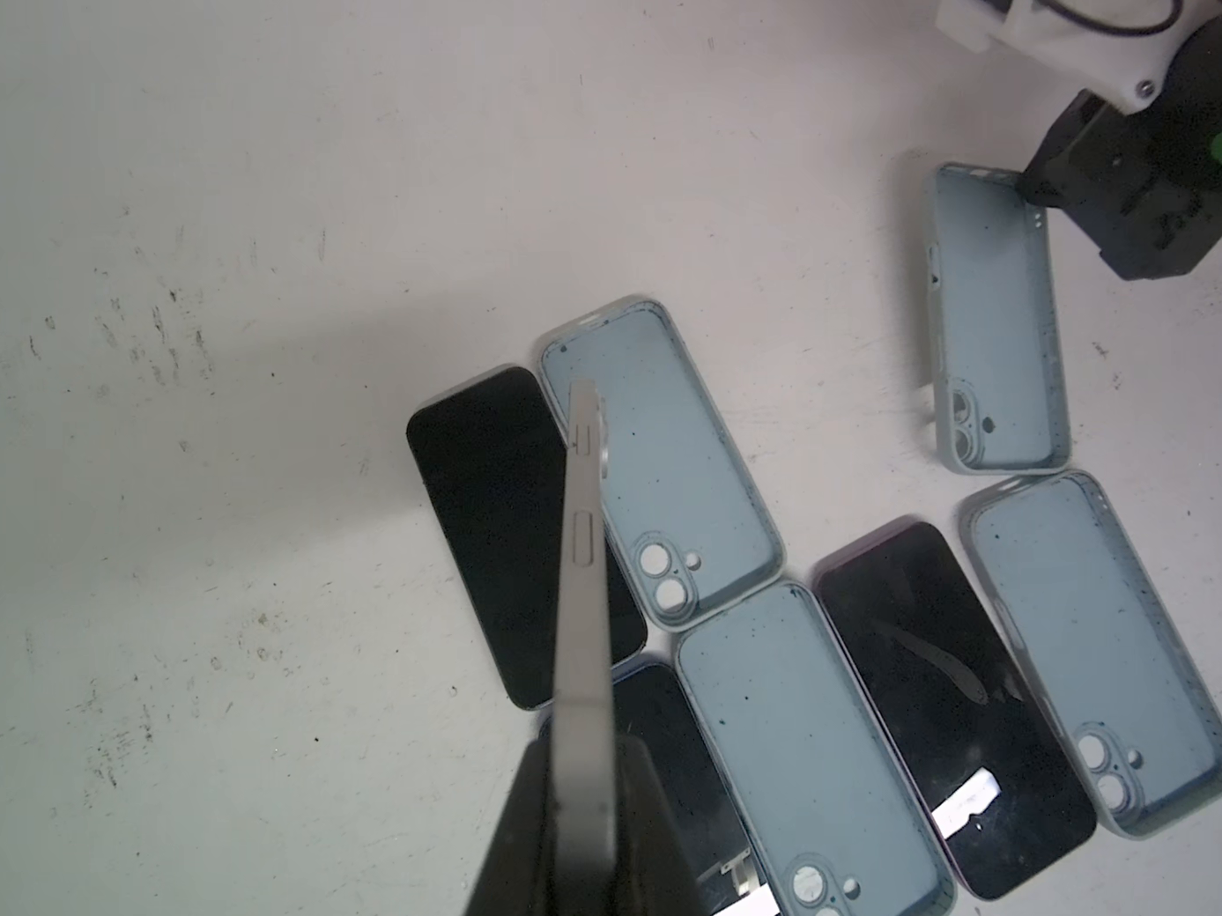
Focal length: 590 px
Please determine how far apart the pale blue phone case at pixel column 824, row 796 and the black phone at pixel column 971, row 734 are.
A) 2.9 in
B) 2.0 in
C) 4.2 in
A
